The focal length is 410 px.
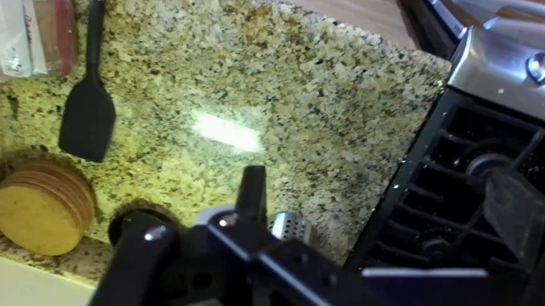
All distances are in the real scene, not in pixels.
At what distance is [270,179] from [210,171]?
0.118m

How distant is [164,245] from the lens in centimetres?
10.4

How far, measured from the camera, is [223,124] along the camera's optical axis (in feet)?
2.468

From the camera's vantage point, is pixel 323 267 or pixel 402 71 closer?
pixel 323 267

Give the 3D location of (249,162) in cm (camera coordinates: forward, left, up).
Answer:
(78.5, 4.3, -1.9)

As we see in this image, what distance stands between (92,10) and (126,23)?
0.166ft

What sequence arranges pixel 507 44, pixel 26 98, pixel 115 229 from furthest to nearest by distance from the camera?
pixel 115 229, pixel 26 98, pixel 507 44

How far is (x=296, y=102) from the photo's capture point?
2.314 feet

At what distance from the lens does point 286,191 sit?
0.803m

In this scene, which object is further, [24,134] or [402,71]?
[24,134]

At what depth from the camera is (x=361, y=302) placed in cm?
7.5

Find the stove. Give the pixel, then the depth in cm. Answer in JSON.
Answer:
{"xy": [535, 171], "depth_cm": 69.1}

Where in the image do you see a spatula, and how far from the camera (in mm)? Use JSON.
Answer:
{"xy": [88, 114], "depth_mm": 784}

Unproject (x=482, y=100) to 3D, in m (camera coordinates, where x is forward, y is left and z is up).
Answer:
(0.627, -0.331, 0.083)

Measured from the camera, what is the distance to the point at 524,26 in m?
0.649

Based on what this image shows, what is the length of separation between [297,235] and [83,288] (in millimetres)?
454

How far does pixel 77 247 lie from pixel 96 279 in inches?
3.64

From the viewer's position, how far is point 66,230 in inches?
33.07

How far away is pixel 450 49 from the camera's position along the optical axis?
2.217 ft
